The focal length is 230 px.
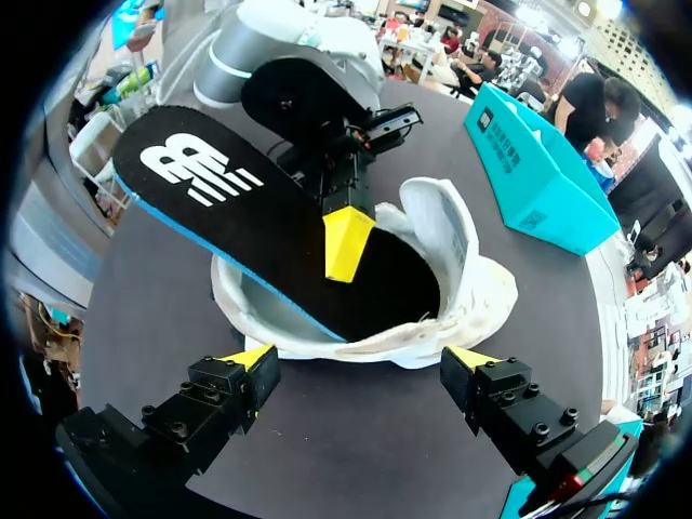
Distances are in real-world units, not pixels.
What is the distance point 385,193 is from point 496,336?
0.24m

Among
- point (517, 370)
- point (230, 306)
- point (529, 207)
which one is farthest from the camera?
point (529, 207)

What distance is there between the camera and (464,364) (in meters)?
0.08

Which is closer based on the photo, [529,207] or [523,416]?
[523,416]

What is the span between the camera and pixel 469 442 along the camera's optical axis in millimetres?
176

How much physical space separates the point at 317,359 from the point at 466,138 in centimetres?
53.9

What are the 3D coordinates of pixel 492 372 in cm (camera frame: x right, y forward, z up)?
(4.8, 6.7, -3.9)

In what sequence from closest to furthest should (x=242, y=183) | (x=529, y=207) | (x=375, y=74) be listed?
(x=242, y=183), (x=375, y=74), (x=529, y=207)

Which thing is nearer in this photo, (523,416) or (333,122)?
(523,416)

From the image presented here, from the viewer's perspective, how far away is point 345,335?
12.4 centimetres

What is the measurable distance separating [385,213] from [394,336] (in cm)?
7.7

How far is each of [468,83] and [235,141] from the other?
3038 mm

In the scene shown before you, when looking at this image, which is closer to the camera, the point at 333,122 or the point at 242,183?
the point at 242,183

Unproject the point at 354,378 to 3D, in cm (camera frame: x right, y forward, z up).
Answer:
(-0.7, 19.6, -10.6)

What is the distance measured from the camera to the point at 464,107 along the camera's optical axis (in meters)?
0.56

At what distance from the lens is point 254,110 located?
116mm

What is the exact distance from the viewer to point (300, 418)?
170 millimetres

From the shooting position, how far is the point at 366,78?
160 mm

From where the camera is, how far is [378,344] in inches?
4.74

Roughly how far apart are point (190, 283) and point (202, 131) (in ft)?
0.64

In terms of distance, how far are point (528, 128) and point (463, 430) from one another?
44.8 cm

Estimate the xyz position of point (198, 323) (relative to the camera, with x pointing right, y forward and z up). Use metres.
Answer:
(-0.169, 0.187, -0.060)

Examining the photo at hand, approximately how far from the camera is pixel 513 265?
0.29 m
